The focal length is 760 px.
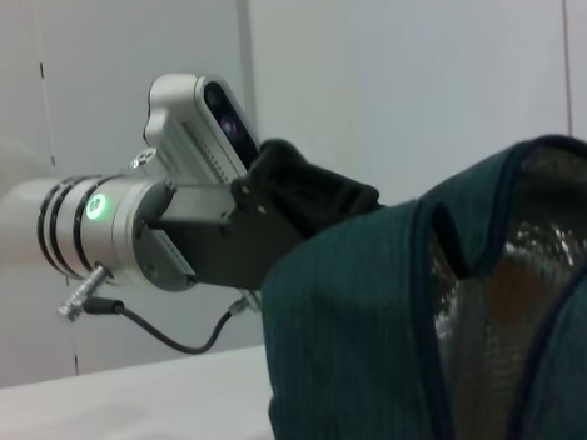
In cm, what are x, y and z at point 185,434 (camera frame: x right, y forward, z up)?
(-8.1, 56.7, -16.2)

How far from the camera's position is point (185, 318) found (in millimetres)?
1413

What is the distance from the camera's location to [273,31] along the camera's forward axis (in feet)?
4.035

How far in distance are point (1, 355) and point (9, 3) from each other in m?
0.603

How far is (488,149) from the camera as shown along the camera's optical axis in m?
0.758

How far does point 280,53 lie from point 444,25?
0.458 m

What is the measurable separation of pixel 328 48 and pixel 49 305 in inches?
26.79

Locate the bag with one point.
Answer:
(356, 368)

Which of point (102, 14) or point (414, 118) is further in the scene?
point (102, 14)

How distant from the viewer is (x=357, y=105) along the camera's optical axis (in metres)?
0.997

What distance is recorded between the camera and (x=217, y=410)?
0.608m

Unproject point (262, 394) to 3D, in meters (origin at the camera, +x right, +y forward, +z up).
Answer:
(-0.026, 0.634, -0.147)

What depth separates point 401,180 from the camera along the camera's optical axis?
3.013 ft

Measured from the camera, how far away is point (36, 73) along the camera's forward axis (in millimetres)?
1258

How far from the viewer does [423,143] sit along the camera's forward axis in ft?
2.831

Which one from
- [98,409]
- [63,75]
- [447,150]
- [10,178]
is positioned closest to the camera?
[10,178]

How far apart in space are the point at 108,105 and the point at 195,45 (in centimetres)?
18.6
